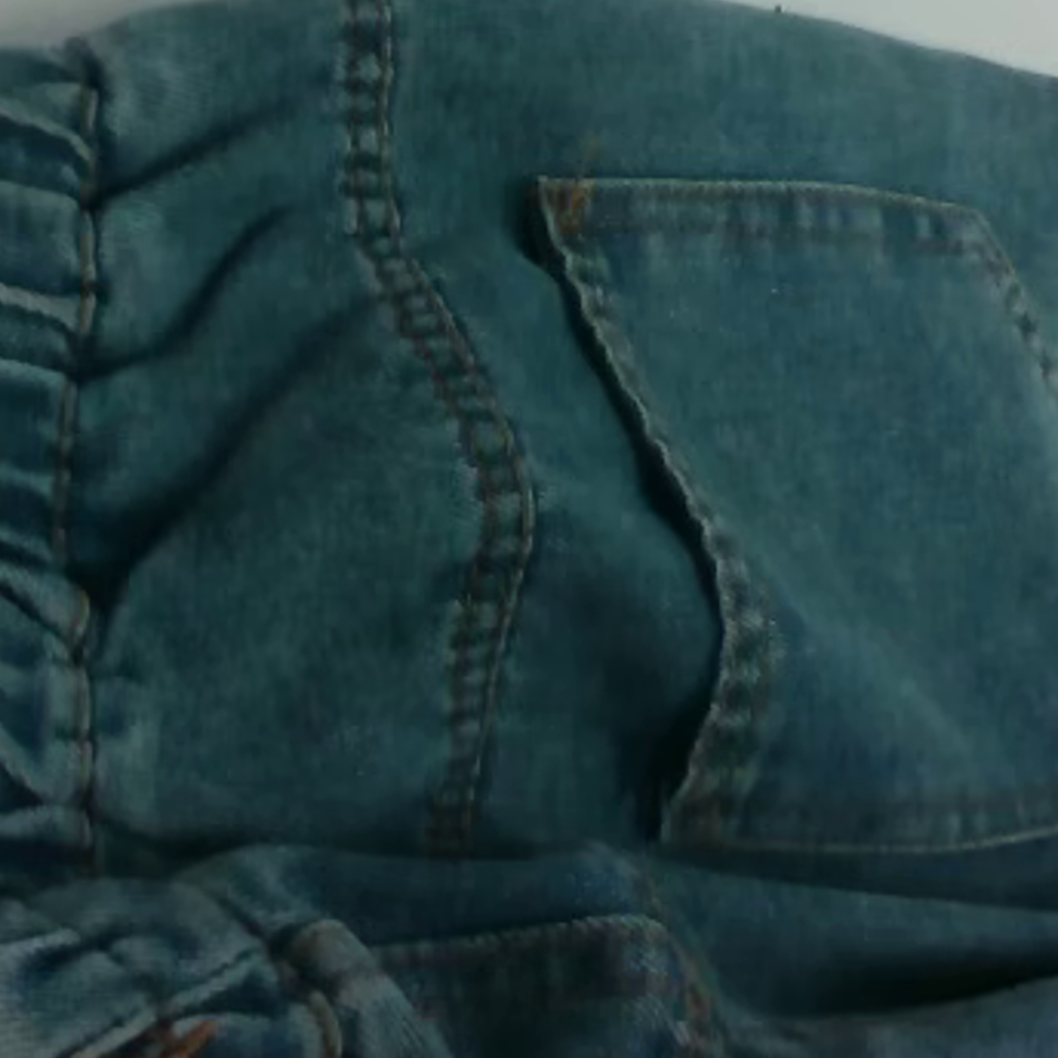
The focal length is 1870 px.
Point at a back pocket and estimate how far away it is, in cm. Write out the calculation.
Pixel: (828, 370)
Endpoints: (804, 187), (936, 850)
Size in the image = sqrt((936 - 804)^2 + (850 - 187)^2) = 676 px
True size ≈ 12.0 cm
Depth = focal length * true size / size in the image = 1870 * 12.0 / 676 = 33.2 cm
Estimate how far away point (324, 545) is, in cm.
26.2
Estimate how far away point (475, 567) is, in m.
0.271
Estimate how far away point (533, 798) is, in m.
0.277
